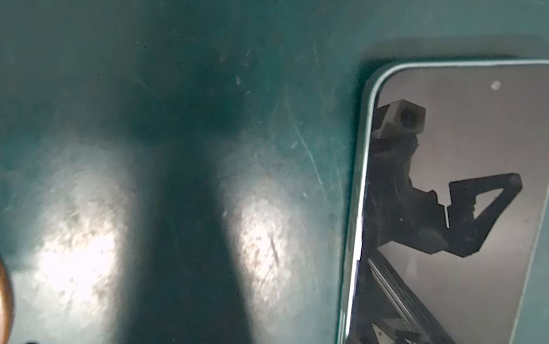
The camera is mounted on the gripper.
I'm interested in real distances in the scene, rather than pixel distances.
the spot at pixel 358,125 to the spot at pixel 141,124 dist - 8.1 cm.
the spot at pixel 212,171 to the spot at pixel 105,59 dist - 5.5 cm.
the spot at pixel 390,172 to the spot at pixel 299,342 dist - 7.8 cm.
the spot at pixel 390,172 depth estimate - 16.4 cm.
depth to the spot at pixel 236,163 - 15.2 cm.
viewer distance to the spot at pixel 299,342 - 18.4 cm.
